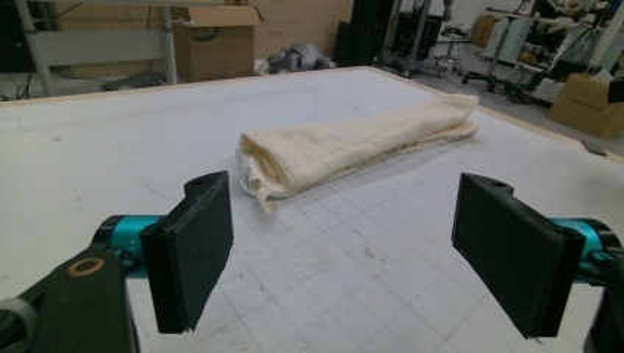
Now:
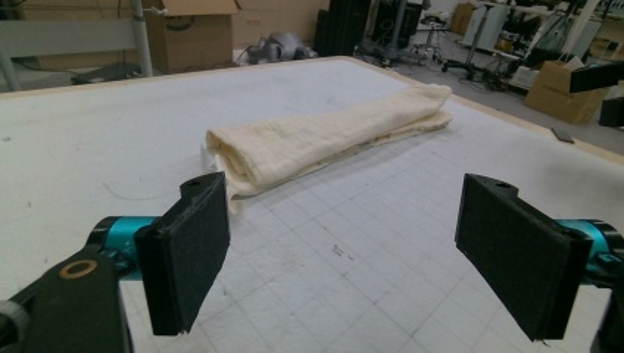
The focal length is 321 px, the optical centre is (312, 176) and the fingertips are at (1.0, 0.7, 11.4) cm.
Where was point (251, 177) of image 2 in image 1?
[284, 180]
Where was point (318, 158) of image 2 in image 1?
[348, 163]
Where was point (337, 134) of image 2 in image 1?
[366, 140]
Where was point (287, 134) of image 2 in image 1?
[317, 139]
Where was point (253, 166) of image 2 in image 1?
[286, 169]
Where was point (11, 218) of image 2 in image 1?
[63, 211]
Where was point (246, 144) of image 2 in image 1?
[279, 148]
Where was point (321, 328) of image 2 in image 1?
[356, 327]
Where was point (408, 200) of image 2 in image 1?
[437, 207]
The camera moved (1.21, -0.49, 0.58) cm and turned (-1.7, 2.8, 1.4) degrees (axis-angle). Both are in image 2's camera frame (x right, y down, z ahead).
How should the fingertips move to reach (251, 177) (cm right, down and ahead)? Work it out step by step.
In image 1: (284, 180)
Lens distortion: small
Corrected for the turn = (284, 180) rotated by (1.7, -2.8, -1.4) degrees = (268, 171)
Shift in x = 268 - 251 = 17 px
Pixels from centre = 268 - 312 = -44 px
Depth = (focal length × move right - pixels from centre × move ahead) / shift = (321 × 1.21 - (-44) × 0.58) / 17 = (388.41 - (-25.52)) / 17 = 413.93 / 17 = 24.3 cm
Right of the camera = (x - centre x) × depth / focal length = (251 - 312) × 24.3 / 321 = -4.6 cm
Down from the camera = (y - centre y) × depth / focal length = (177 - 176) × 24.3 / 321 = 0.1 cm
From the fingertips = (right, down, depth) - fingertips = (-4.6, 0.1, 24.3) - (1.0, 0.7, 11.4) = (-5.6, -0.6, 12.9) cm
If I closed now, would that point be between the fingertips? no
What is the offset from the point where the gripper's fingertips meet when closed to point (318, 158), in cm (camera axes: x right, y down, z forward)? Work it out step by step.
In image 1: (348, 163)
Lens distortion: small
Corrected for the turn = (348, 163) rotated by (1.7, -2.8, -1.4) degrees = (332, 153)
Shift in x = 332 - 318 = 14 px
Pixels from centre = 332 - 312 = 20 px
Depth = (focal length × move right - pixels from centre × move ahead) / shift = (321 × 1.21 - 20 × 0.58) / 14 = (388.41 - 11.6) / 14 = 376.81 / 14 = 26.9 cm
Right of the camera = (x - centre x) × depth / focal length = (318 - 312) × 26.9 / 321 = 0.5 cm
Down from the camera = (y - centre y) × depth / focal length = (158 - 176) × 26.9 / 321 = -1.5 cm
From the fingertips = (right, down, depth) - fingertips = (0.5, -1.5, 26.9) - (1.0, 0.7, 11.4) = (-0.5, -2.2, 15.5) cm
If I closed now, would that point be between the fingertips? no
